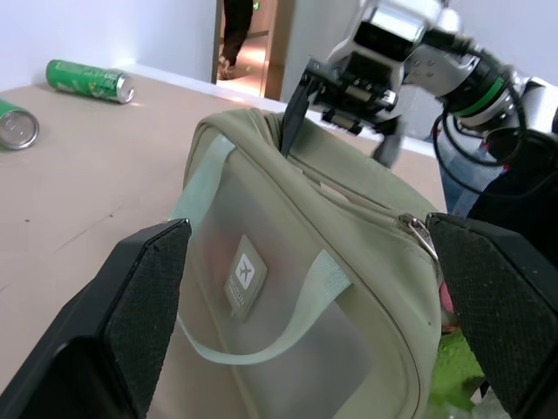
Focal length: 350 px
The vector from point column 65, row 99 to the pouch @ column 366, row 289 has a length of 657 mm.
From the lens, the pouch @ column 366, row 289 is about 148 mm away.
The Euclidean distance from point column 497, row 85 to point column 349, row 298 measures 287 mm.
